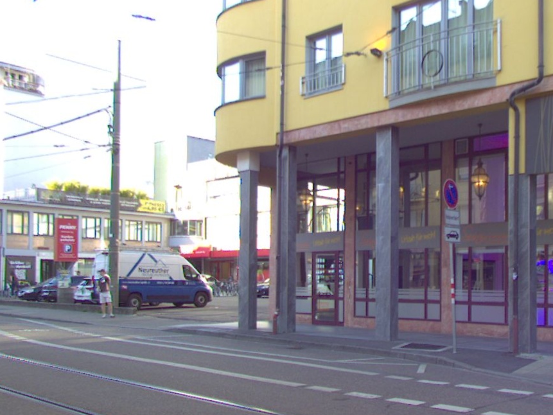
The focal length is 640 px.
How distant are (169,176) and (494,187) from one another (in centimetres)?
4665

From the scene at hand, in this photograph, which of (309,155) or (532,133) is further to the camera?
(309,155)

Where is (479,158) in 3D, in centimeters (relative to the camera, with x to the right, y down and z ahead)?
(526, -124, 1620)

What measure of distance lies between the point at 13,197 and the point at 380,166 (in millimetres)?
42264

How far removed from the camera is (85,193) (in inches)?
2044

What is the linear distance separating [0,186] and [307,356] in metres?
46.1

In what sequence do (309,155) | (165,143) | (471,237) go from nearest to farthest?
(471,237)
(309,155)
(165,143)

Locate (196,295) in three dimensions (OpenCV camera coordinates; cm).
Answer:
(-371, 409, 3099)

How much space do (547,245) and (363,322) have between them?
6.12m

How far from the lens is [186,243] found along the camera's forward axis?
5511 centimetres

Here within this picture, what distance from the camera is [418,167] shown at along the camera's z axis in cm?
2005

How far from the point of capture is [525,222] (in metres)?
12.1

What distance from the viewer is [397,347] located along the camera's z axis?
13365 mm

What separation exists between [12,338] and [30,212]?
109 feet

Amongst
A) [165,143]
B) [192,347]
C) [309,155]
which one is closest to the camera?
[192,347]

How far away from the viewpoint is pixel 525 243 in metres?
12.1

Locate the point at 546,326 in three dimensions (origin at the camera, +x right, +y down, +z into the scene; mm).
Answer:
(6340, 2682, 14218)

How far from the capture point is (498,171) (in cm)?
1574

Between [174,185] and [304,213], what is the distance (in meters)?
40.6

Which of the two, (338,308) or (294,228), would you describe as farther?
(338,308)

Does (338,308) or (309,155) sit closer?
(309,155)

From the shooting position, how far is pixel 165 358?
1238 centimetres

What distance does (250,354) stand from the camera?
513 inches
